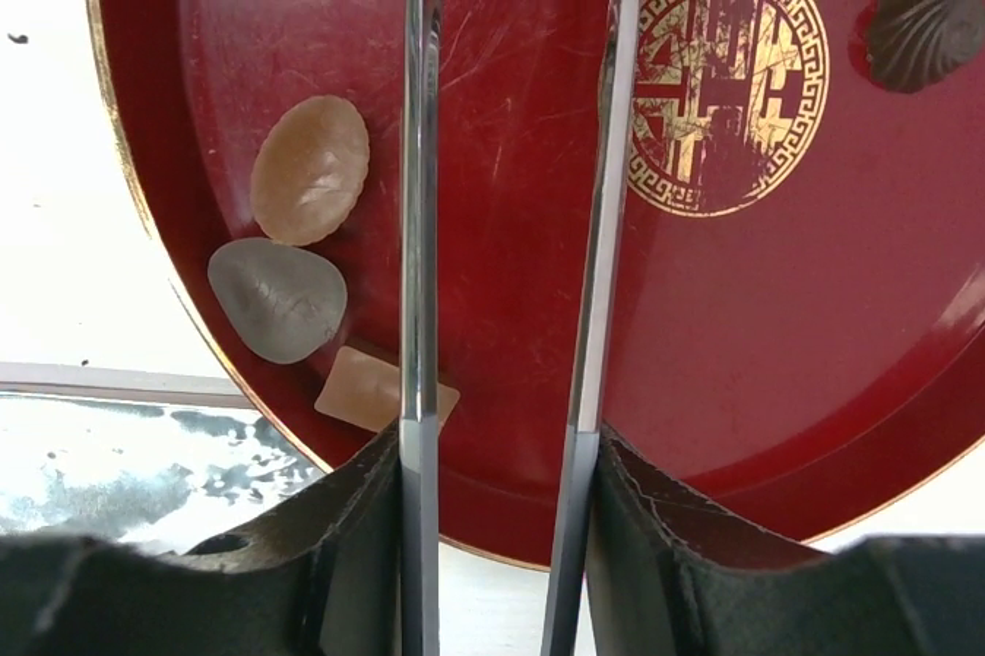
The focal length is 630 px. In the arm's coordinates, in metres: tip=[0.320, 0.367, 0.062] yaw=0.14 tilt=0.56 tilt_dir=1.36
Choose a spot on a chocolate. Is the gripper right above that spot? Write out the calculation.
Chocolate: pixel (928, 32)
Spot straight below the gripper: (466, 352)
Gap right in the picture ≈ 0.126 m
Gap up in the picture ≈ 0.089 m
Picture right, in the arm's axes = (cos(yaw), sin(yaw)) = (cos(0.14), sin(0.14)) = (0.990, 0.140)
Picture up, in the arm's axes = (-sin(yaw), cos(yaw)) = (-0.140, 0.990)
Move = gap right × picture right + gap up × picture up = 0.126 × (0.990, 0.140) + 0.089 × (-0.140, 0.990) = (0.112, 0.106) m
Target = tip + move = (0.320, 0.367) + (0.112, 0.106) = (0.432, 0.473) m
Distance to move = √(0.112² + 0.106²) = 0.154 m
Lined up (within 0.02 m)? 0.154 ≥ 0.02, so no
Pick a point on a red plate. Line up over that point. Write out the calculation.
Red plate: pixel (876, 263)
Spot straight below the gripper: (466, 352)
Gap right in the picture ≈ 0.137 m
Gap up in the picture ≈ 0.022 m
Picture right, in the arm's axes = (cos(yaw), sin(yaw)) = (cos(0.14), sin(0.14)) = (0.990, 0.140)
Picture up, in the arm's axes = (-sin(yaw), cos(yaw)) = (-0.140, 0.990)
Move = gap right × picture right + gap up × picture up = 0.137 × (0.990, 0.140) + 0.022 × (-0.140, 0.990) = (0.133, 0.041) m
Target = tip + move = (0.320, 0.367) + (0.133, 0.041) = (0.453, 0.408) m
Distance to move = √(0.133² + 0.041²) = 0.139 m
Already lined up (within 0.02 m)? 0.139 ≥ 0.02, so no
